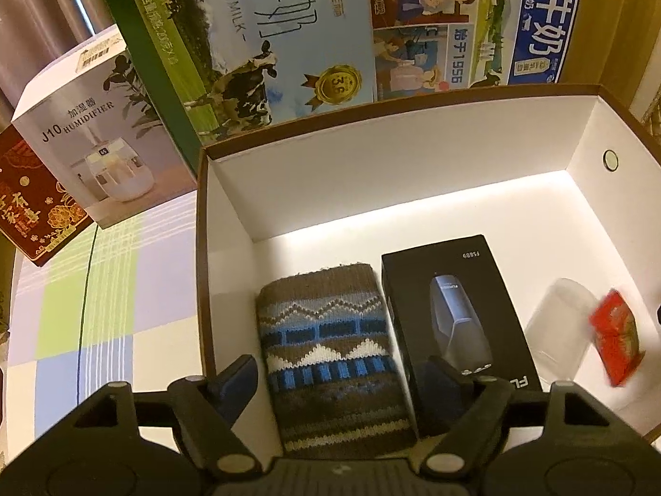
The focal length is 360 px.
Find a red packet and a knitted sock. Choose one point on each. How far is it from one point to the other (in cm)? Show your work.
Red packet: pixel (617, 343), depth ~ 20.8 cm
Knitted sock: pixel (332, 377), depth ~ 22.4 cm
Difference in the image plane ~ 21.6 cm
Depth difference = 22.4 - 20.8 = 1.6 cm
Total distance = sqrt(difference in the image plane**2 + depth difference**2) = sqrt(21.6**2 + 1.6**2) = 21.7 cm
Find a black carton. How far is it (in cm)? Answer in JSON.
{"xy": [450, 306], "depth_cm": 22.1}
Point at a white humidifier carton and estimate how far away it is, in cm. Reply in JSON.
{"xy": [88, 116], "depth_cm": 23.3}
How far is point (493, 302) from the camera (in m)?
0.220
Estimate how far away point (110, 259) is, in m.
0.328
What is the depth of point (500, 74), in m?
0.365
